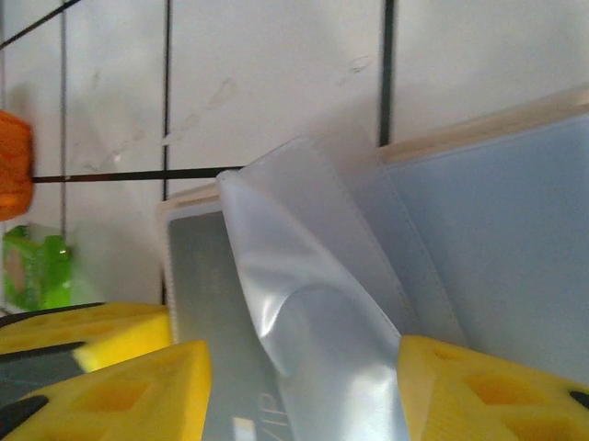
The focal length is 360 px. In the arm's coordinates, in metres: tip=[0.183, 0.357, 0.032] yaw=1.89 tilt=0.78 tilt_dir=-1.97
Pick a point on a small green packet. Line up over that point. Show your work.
Small green packet: at (38, 268)
Spot straight below the gripper: (321, 348)
Gap right in the picture ~ -0.183 m
Gap up in the picture ~ 0.014 m
Picture right, in the arm's axes = (cos(yaw), sin(yaw)) = (cos(1.89), sin(1.89)) = (-0.314, 0.949)
Picture up, in the arm's axes = (-sin(yaw), cos(yaw)) = (-0.949, -0.314)
Move = gap right * picture right + gap up * picture up = -0.183 * (-0.314, 0.949) + 0.014 * (-0.949, -0.314) = (0.044, -0.178) m
Target = tip + move = (0.183, 0.357) + (0.044, -0.178) = (0.227, 0.179) m
Length of the move = sqrt(0.044**2 + (-0.178)**2) = 0.183 m
Lined up before moving (within 0.02 m)? 0.183 >= 0.02, so no
